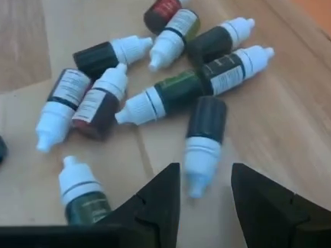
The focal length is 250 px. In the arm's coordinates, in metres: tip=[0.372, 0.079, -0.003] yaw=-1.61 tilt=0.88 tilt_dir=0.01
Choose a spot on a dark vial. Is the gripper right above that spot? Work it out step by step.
Dark vial: at (203, 139)
Spot straight below the gripper: (206, 172)
Error right in the picture ≈ -0.001 m
Error up in the picture ≈ 0.015 m
Picture right, in the arm's axes = (cos(yaw), sin(yaw)) = (cos(-1.61), sin(-1.61)) = (-0.039, -0.999)
Picture up, in the arm's axes = (-sin(yaw), cos(yaw)) = (0.999, -0.039)
Move = error right · picture right + error up · picture up = -0.001 · (-0.039, -0.999) + 0.015 · (0.999, -0.039) = (0.015, 0.000) m
Target = tip + move = (0.372, 0.079) + (0.015, 0.000) = (0.387, 0.079) m
Distance to move = √(0.015² + 0.000²) = 0.015 m
Lined up (within 0.02 m)? 0.015 < 0.02, so yes
